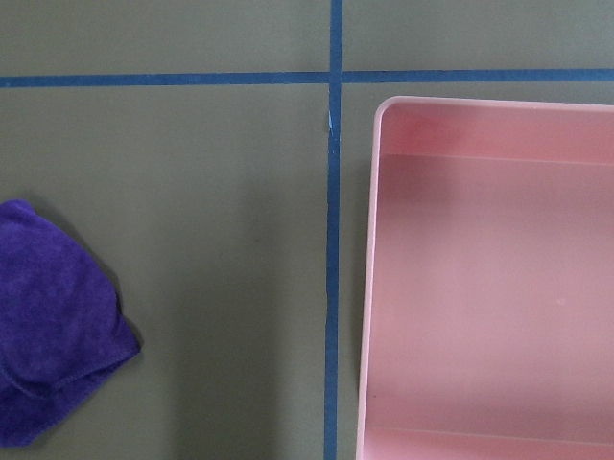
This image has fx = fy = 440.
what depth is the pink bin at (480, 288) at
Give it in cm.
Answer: 35.4 centimetres
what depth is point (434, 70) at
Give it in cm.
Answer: 37.1 centimetres
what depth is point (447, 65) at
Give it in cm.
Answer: 37.0 centimetres
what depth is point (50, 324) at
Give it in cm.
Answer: 35.5 centimetres
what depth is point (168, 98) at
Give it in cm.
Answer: 38.3 centimetres
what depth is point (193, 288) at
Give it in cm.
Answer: 37.1 centimetres
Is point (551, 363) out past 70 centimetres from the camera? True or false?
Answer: False
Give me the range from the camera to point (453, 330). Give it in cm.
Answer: 35.3 centimetres
